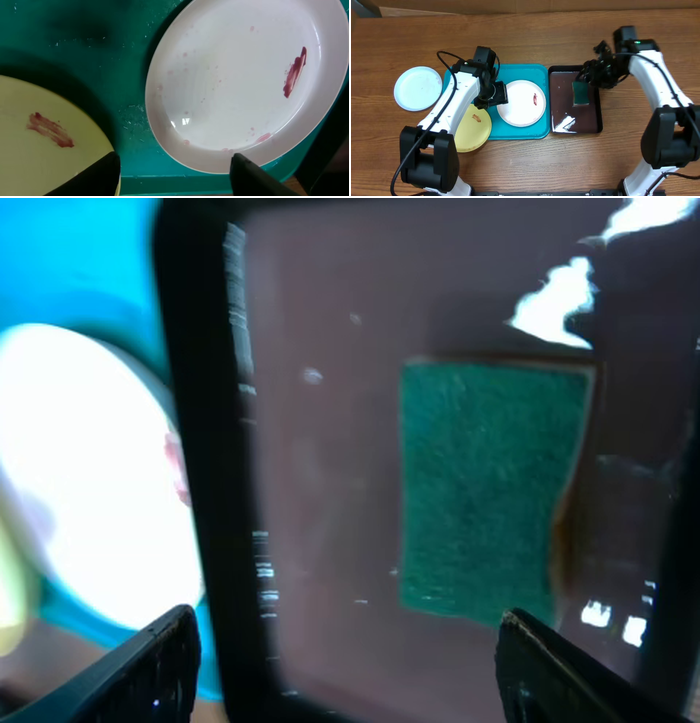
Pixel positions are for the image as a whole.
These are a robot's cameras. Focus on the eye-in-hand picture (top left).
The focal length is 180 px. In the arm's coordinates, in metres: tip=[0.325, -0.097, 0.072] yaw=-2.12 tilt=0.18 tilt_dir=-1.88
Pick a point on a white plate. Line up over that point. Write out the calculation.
White plate: at (234, 81)
Going straight down, the gripper lands at: (160, 105)
Error right in the picture ≈ 0.070 m
Error up in the picture ≈ 0.018 m
Picture right, in the arm's axes = (cos(yaw), sin(yaw)) = (cos(-2.12), sin(-2.12)) = (-0.522, -0.853)
Picture up, in the arm's axes = (-sin(yaw), cos(yaw)) = (0.853, -0.522)
Move = error right × picture right + error up × picture up = 0.070 × (-0.522, -0.853) + 0.018 × (0.853, -0.522) = (-0.021, -0.069) m
New position = tip + move = (0.325, -0.097) + (-0.021, -0.069) = (0.304, -0.166) m
Length of the move = √((-0.021)² + (-0.069)²) = 0.072 m
Lined up before the move (within 0.02 m)? 0.072 ≥ 0.02, so no
